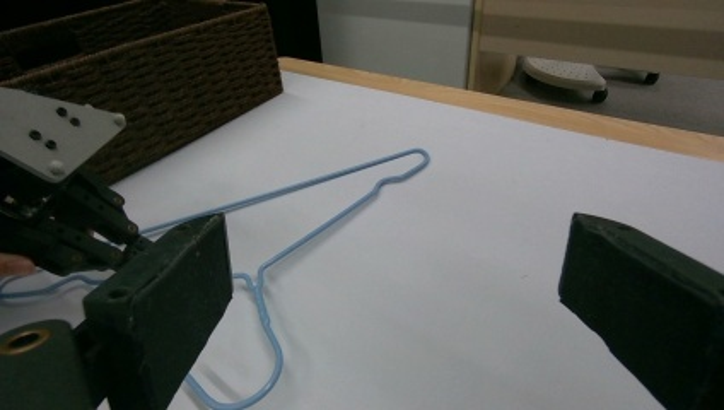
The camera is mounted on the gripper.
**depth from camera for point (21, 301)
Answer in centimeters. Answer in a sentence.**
Along the camera's viewing axis, point (21, 301) is 28.2 cm out.

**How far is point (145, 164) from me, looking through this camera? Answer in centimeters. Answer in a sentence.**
Point (145, 164) is at a depth of 41.7 cm.

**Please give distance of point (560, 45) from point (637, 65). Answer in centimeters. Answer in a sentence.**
From point (560, 45) to point (637, 65) it is 23.9 cm.

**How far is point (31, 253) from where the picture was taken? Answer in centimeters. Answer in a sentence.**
Point (31, 253) sits 21.5 cm from the camera.

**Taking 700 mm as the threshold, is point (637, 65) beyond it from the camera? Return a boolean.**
true

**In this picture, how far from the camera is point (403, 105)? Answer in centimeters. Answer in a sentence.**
In this image, the depth of point (403, 105) is roughly 48.0 cm.

